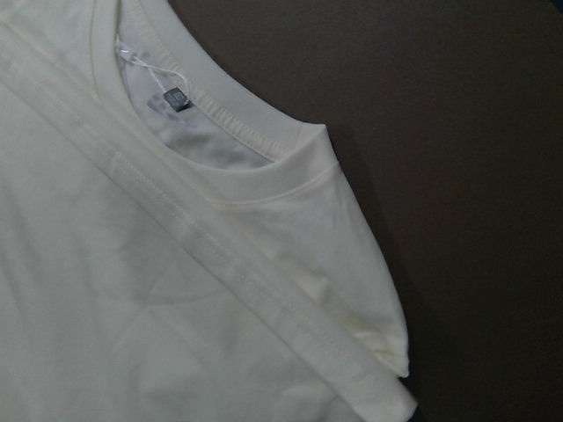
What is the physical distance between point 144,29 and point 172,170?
0.09 meters

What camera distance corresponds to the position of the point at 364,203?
0.23 meters

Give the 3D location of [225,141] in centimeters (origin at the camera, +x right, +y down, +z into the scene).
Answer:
(-3.5, -4.2, 25.2)

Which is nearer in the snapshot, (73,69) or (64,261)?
(73,69)

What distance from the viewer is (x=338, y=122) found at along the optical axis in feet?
0.78

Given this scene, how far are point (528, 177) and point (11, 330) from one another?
14.00 inches

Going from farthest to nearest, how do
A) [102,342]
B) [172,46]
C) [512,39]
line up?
[102,342]
[172,46]
[512,39]

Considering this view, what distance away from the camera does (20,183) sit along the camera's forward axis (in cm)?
29.2

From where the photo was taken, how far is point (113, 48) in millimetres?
261

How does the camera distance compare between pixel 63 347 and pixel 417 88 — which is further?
pixel 63 347

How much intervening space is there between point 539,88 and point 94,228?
11.33 inches

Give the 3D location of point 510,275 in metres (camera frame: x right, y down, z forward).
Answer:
(0.122, 0.035, 0.217)

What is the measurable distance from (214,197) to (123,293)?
10.1 cm

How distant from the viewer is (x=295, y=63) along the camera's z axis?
0.24 m

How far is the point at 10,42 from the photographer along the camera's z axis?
28.7 cm

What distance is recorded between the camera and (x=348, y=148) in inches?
9.27

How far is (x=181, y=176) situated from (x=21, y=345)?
18.3 centimetres

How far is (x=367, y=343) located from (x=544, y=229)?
0.11 metres

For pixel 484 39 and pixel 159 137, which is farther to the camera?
pixel 159 137

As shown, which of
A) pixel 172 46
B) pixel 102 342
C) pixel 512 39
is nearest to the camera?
pixel 512 39

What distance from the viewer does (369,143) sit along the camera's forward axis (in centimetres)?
23.3

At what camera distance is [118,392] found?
283 millimetres

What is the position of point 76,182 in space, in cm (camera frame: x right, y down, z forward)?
(-14.7, -1.9, 28.9)
